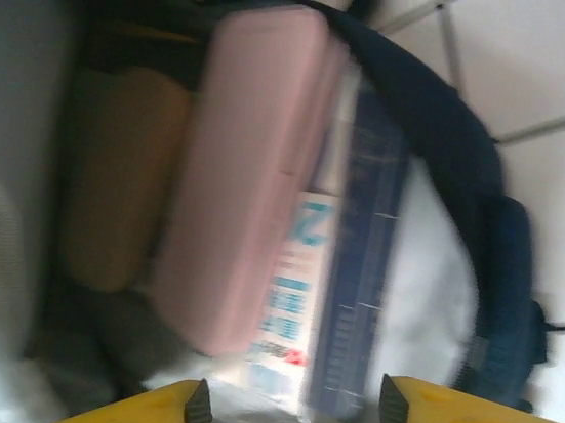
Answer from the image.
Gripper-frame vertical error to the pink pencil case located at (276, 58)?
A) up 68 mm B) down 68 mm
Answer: A) up 68 mm
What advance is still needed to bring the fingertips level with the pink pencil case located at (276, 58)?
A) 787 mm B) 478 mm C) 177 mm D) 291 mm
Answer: C) 177 mm
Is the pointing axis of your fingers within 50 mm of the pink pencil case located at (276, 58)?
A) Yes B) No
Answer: B) No
